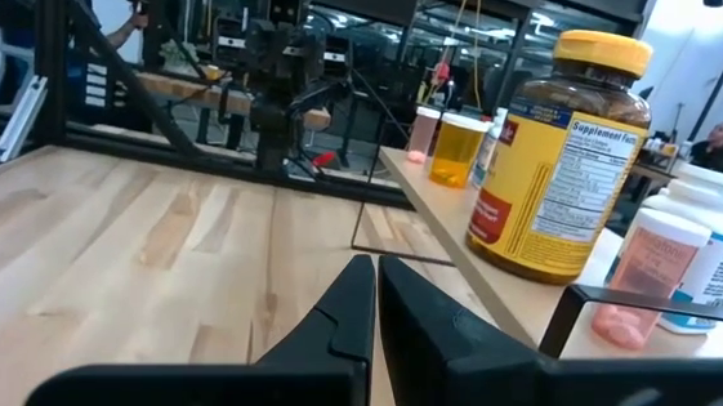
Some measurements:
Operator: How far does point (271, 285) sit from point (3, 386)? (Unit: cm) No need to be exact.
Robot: Approx. 23 cm
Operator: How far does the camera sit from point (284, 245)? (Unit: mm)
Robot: Approx. 542 mm
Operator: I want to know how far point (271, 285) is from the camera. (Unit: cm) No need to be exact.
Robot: Approx. 45 cm
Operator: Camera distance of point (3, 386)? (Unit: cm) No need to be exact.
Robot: Approx. 25 cm
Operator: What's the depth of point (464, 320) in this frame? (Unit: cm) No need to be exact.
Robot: Approx. 7 cm
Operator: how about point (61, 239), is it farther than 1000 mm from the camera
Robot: Nope
